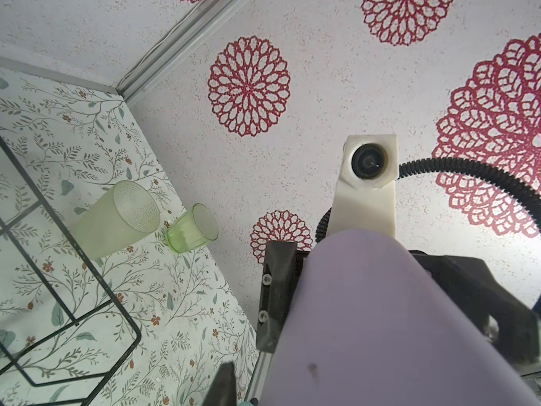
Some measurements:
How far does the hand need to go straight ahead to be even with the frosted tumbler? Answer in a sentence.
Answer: It's 25.1cm.
